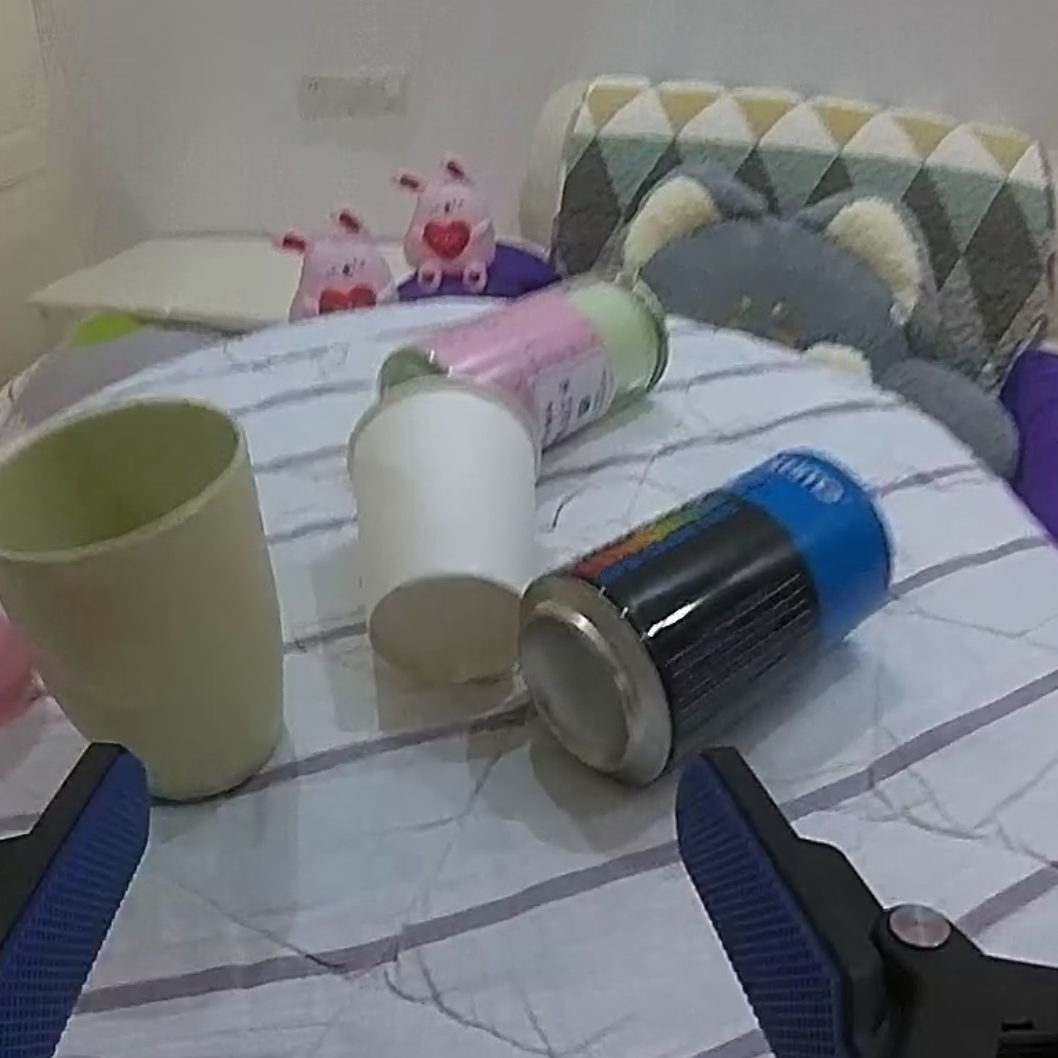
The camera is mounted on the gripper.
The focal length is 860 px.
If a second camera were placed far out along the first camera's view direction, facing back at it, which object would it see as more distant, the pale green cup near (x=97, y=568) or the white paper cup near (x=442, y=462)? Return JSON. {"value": "the pale green cup"}
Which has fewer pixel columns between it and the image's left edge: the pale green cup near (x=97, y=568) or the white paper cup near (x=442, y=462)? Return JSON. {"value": "the pale green cup"}
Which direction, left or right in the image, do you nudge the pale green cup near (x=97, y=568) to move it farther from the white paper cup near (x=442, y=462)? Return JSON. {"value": "left"}
